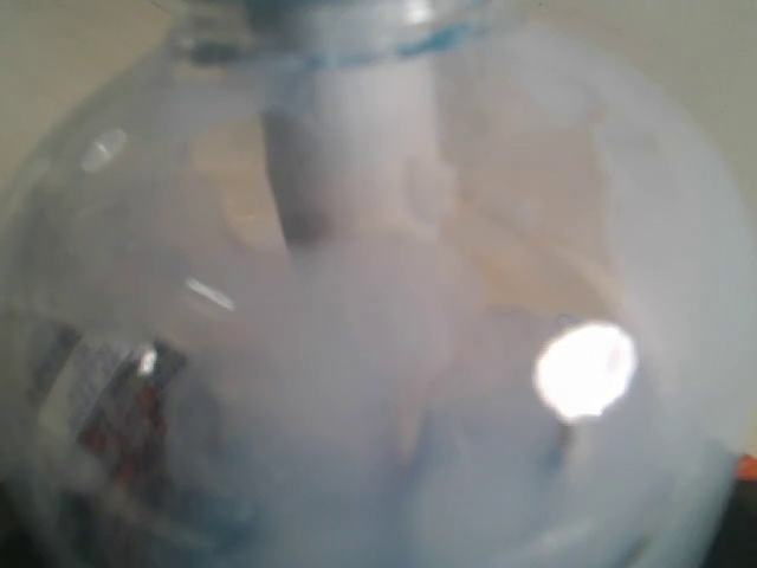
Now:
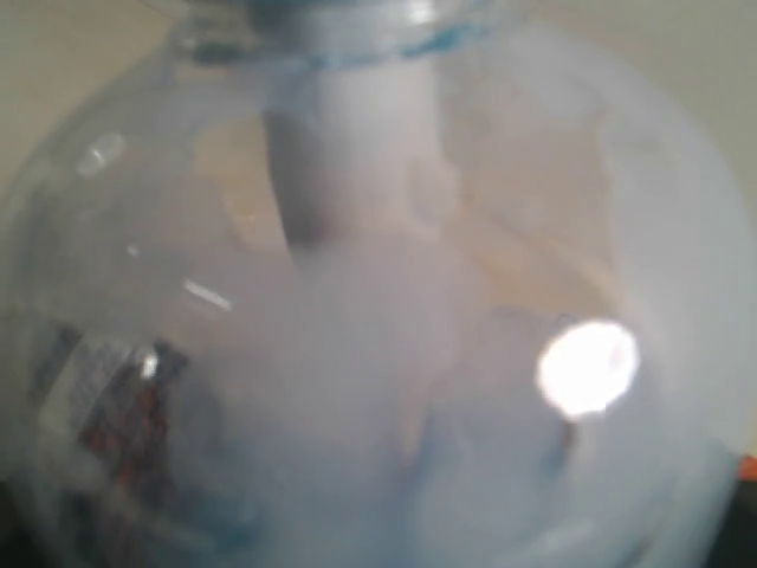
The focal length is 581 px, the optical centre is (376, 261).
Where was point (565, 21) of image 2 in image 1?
[568, 26]
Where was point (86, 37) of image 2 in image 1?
[89, 34]
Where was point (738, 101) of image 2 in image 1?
[739, 108]
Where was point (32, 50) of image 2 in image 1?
[34, 46]
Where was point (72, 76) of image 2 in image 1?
[74, 73]
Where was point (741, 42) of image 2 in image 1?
[742, 49]
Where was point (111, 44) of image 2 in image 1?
[113, 42]
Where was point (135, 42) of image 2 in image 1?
[137, 40]
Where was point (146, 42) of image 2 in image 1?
[148, 40]
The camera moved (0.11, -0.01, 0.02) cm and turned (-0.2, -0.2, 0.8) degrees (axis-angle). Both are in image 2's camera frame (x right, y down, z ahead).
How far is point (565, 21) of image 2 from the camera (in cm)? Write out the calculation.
Same point in image 1: (568, 26)
Lens distortion: small
Without the rotation = (568, 26) rotated by (0.2, 0.2, -0.8) degrees = (567, 21)
Disparity in x = 567 - 565 = 2 px, too small to triangulate
Depth by eye ≈ 40.2 cm
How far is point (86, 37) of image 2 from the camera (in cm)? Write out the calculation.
Same point in image 1: (89, 34)
Lens distortion: small
Without the rotation = (89, 34) rotated by (0.2, 0.2, -0.8) degrees = (88, 36)
Disparity in x = 88 - 86 = 2 px, too small to triangulate
Depth by eye ≈ 54.1 cm
